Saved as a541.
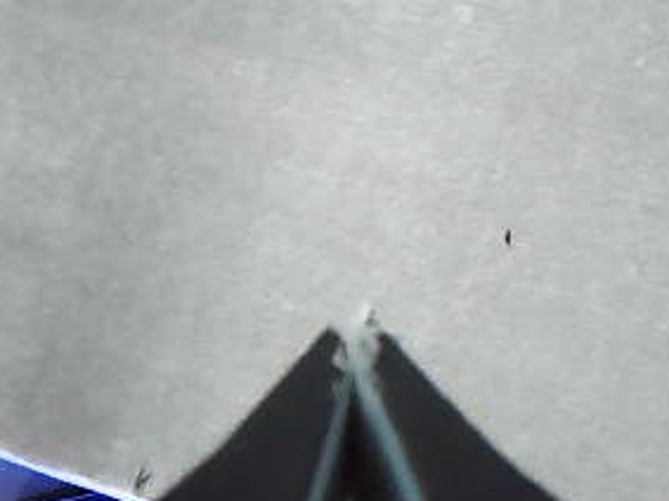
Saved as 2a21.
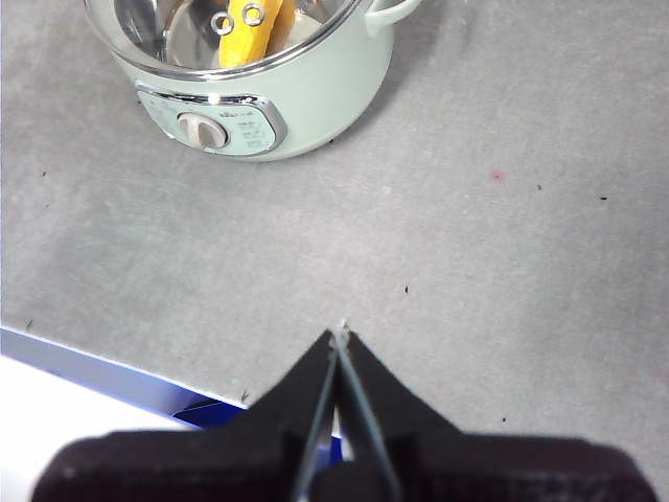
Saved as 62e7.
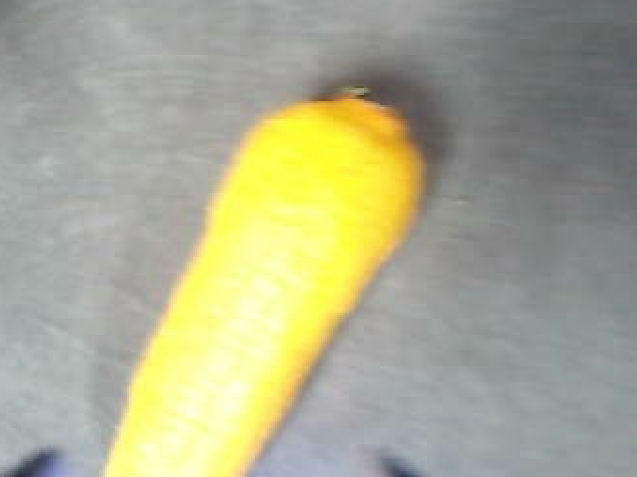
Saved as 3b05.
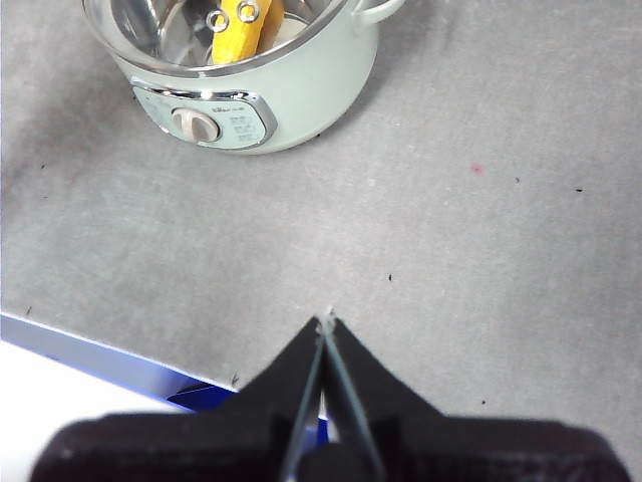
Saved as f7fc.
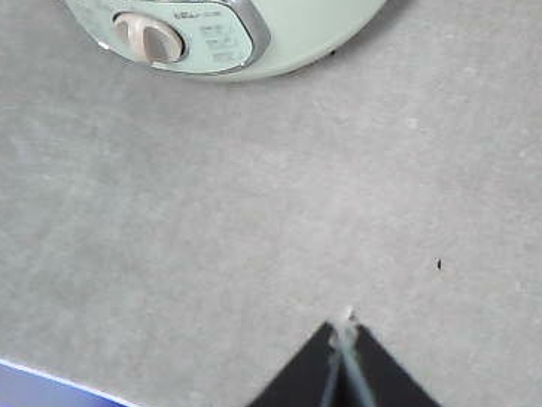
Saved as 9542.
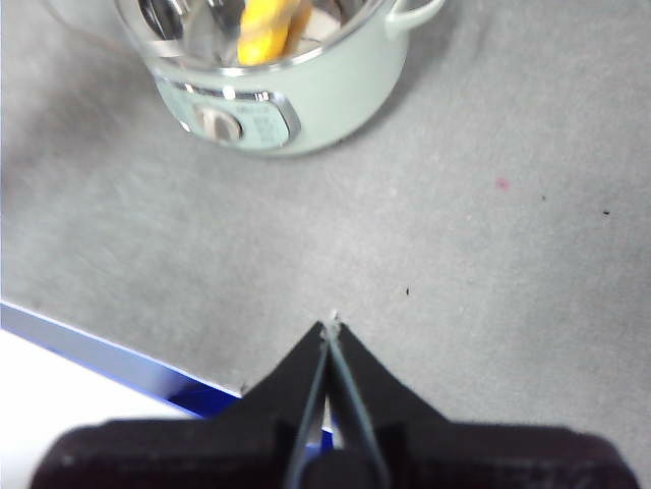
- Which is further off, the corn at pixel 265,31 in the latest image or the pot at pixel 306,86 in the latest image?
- The corn.
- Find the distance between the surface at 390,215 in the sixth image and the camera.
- 42.6 centimeters.
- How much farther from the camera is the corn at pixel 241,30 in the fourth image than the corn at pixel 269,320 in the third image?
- 18.3 centimeters.
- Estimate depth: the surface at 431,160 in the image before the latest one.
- 41.8 centimeters.
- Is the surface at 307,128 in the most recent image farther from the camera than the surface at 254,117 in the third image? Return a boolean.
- True
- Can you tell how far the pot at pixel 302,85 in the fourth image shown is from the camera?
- 36.7 centimeters.
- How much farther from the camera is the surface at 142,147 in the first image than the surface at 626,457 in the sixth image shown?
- 9.6 centimeters.
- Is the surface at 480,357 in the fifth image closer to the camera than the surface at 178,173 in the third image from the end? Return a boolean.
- True
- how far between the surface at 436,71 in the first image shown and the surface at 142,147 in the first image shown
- 12.4 centimeters.
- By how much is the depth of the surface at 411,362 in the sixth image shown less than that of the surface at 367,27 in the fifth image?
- 7.8 centimeters.
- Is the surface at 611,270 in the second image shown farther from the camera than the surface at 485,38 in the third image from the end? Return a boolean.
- False
